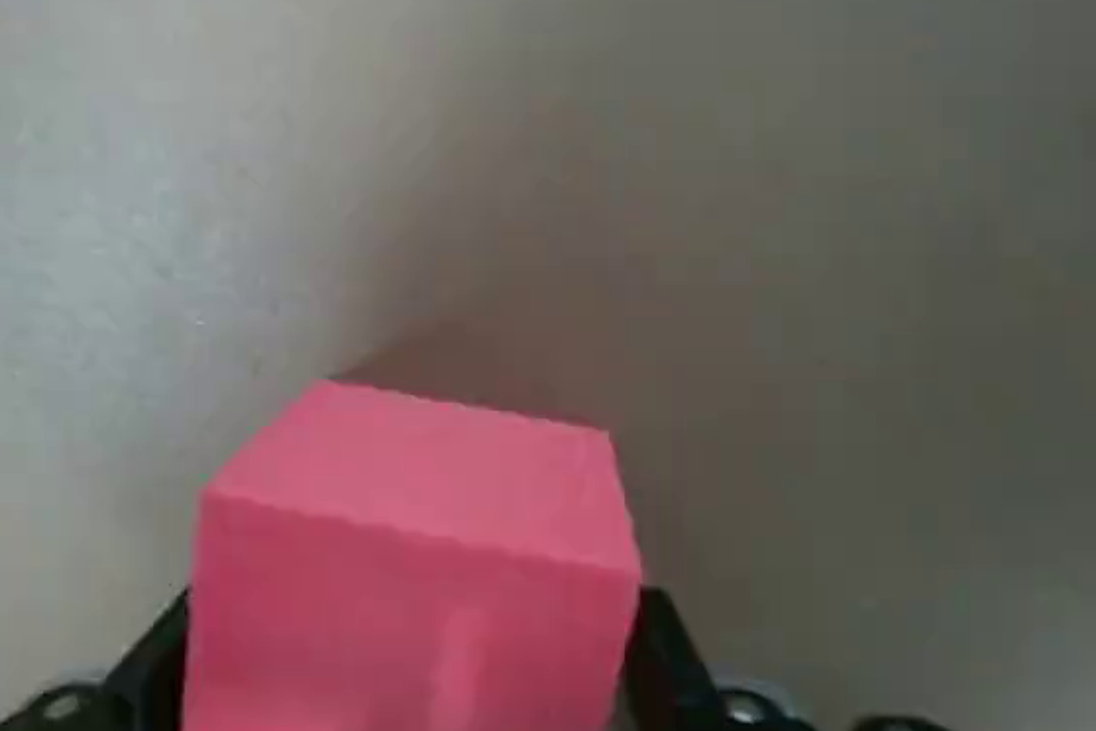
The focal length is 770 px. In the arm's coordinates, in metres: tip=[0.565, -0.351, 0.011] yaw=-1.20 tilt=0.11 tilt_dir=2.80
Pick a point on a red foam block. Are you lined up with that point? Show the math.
Red foam block: at (417, 578)
Going straight down, the gripper lands at: (430, 605)
Error right in the image: about 0.005 m
Error up in the image: about 0.028 m
Image right, in the arm's axes = (cos(yaw), sin(yaw)) = (cos(-1.20), sin(-1.20)) = (0.362, -0.932)
Image up, in the arm's axes = (-sin(yaw), cos(yaw)) = (0.932, 0.362)
Move = error right * image right + error up * image up = 0.005 * (0.362, -0.932) + 0.028 * (0.932, 0.362) = (0.028, 0.005) m
Goal = tip + move = (0.565, -0.351) + (0.028, 0.005) = (0.593, -0.346) m
Length of the move = sqrt(0.028^2 + 0.005^2) = 0.028 m
Lined up (within 0.02 m)? 0.028 >= 0.02, so no
